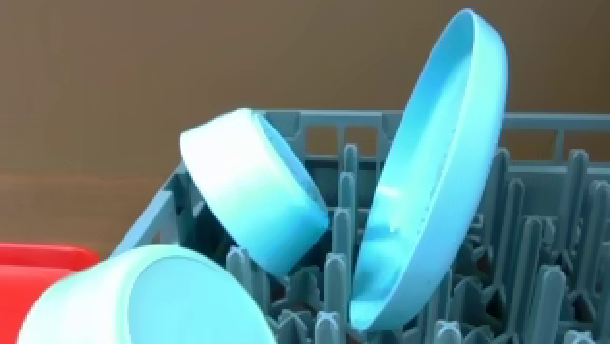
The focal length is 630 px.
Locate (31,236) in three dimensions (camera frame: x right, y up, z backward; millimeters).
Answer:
(-241, -57, -532)

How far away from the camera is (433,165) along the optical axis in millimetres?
396

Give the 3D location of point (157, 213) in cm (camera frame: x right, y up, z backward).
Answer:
(-8.6, -2.4, -35.7)

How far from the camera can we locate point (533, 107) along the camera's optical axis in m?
0.598

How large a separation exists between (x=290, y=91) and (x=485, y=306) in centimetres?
28.4

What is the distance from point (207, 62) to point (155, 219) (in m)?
0.284

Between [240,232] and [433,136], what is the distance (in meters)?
0.138

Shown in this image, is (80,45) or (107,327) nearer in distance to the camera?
(107,327)

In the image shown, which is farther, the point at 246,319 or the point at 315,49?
the point at 315,49

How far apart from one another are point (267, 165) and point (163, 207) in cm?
6.7

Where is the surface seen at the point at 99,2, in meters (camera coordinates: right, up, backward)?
(-0.197, 0.162, -0.587)

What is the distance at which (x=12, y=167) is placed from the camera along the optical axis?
0.665 m

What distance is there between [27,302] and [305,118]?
0.838 feet

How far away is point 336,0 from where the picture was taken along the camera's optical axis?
571 mm

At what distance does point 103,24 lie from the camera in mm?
595

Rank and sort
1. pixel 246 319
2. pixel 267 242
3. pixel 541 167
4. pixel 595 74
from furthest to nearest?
pixel 595 74, pixel 541 167, pixel 267 242, pixel 246 319

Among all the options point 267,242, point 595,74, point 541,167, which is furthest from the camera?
point 595,74

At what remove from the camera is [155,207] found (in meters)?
0.364

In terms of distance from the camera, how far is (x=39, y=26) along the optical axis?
600 millimetres

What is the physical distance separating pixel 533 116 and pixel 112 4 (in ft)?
1.271

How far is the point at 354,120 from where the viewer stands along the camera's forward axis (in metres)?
0.511

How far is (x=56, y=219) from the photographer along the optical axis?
559 mm

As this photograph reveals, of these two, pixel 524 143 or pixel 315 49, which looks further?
pixel 315 49
